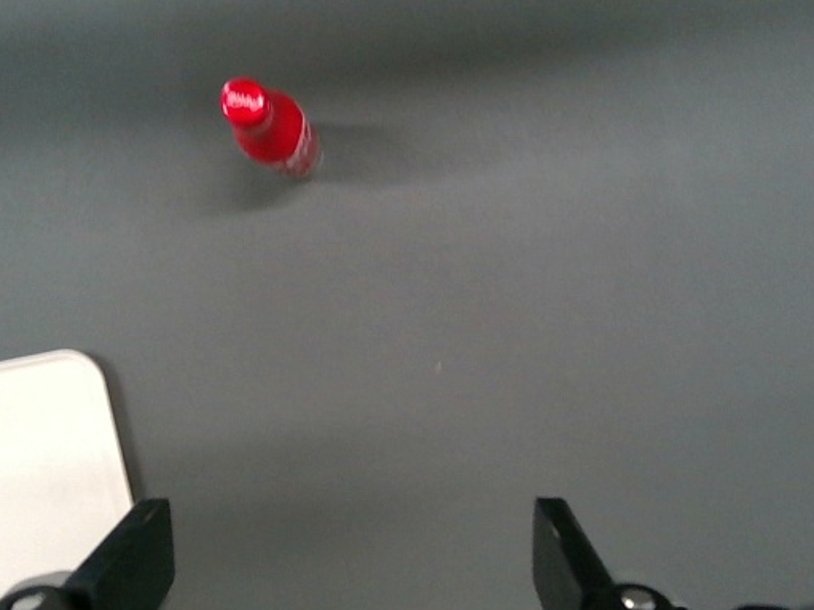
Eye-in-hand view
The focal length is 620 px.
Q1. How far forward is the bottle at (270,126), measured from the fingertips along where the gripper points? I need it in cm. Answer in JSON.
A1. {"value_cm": 25.4}

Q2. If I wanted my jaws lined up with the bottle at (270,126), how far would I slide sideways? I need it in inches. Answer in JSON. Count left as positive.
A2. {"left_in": 2.6}

